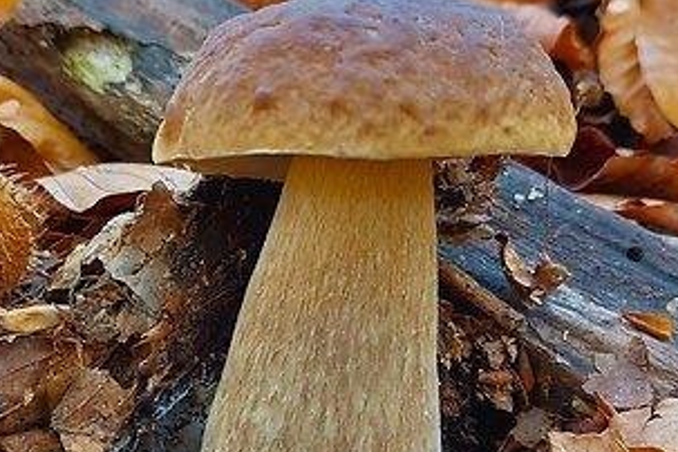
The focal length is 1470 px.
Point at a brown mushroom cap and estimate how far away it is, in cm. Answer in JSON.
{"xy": [365, 83], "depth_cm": 21.3}
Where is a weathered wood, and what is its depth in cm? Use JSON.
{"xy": [567, 229], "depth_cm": 29.0}
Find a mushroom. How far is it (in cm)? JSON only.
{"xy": [336, 312], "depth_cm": 24.6}
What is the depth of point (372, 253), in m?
0.245
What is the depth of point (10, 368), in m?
0.258
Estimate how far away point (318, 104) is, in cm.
21.3
